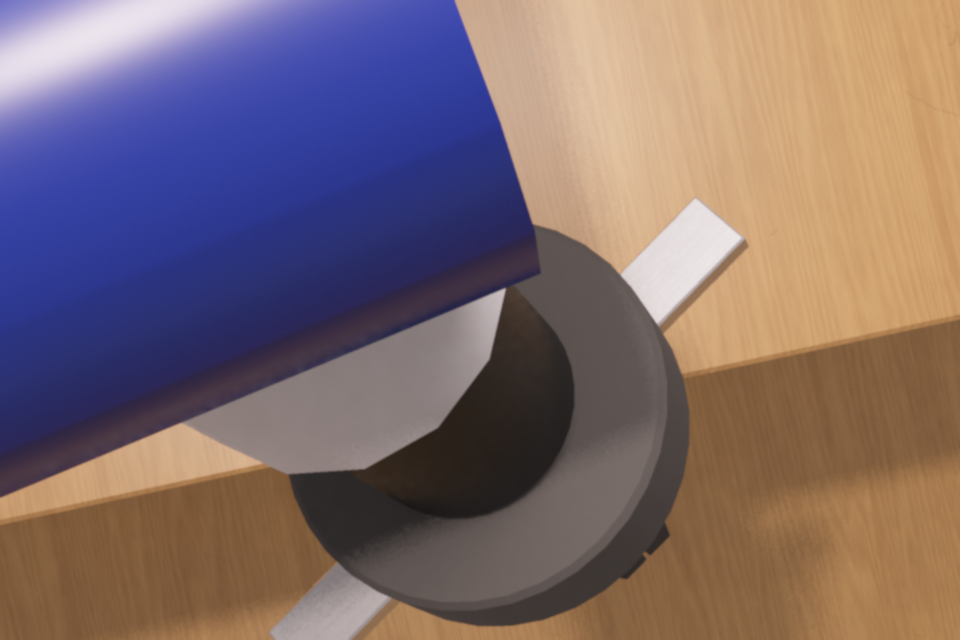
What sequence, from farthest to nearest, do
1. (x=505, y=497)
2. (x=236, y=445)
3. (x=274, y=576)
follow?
1. (x=274, y=576)
2. (x=505, y=497)
3. (x=236, y=445)

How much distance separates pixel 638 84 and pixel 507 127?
5.4 cm

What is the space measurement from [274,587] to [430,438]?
45.39 inches

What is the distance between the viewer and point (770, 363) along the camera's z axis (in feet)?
4.61

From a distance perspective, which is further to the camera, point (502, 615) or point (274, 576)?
point (274, 576)

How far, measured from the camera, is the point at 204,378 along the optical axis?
186 millimetres

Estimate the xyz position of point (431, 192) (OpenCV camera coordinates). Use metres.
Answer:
(-0.005, -0.014, 0.174)

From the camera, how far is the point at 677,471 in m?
0.33

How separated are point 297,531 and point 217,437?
1.17m

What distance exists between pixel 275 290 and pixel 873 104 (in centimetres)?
50.5

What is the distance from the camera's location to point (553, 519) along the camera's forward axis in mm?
311

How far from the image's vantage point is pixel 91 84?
16.3 centimetres

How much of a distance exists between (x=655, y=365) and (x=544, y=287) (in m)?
0.03

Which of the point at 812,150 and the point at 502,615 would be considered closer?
the point at 502,615

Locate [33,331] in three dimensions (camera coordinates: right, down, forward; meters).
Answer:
(-0.046, 0.001, 0.170)

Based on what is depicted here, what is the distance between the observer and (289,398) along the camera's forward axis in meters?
0.22

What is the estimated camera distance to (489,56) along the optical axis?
25.29 inches

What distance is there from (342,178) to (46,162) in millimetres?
30

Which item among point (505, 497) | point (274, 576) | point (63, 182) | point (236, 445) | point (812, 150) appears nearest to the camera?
point (63, 182)

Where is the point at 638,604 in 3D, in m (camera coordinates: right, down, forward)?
(0.135, 0.242, 1.393)

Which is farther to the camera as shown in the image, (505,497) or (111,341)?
(505,497)

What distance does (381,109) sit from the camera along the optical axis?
0.550ft

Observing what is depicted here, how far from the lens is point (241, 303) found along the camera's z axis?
0.18 metres
